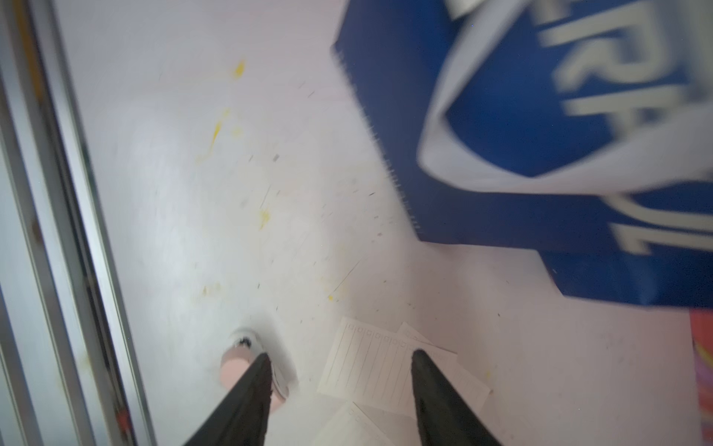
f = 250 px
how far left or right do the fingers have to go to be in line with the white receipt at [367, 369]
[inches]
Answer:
About 0.8 in to the right.
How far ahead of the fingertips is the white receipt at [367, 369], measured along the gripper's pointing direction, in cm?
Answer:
About 9.9 cm, forward only.
